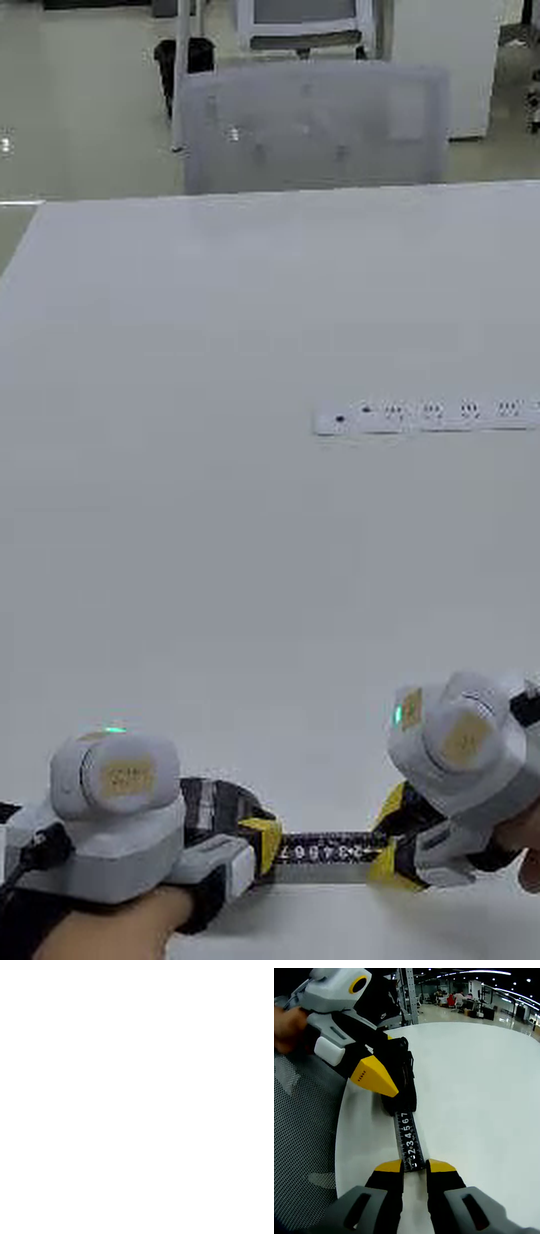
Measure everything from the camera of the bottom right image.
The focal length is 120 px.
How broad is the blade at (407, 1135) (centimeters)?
Around 2.4 centimeters
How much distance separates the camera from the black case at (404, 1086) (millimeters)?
Around 135 millimeters
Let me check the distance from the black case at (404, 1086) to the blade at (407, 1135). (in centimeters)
Around 5.7 centimeters
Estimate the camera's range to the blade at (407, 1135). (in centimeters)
Around 13.5 centimeters
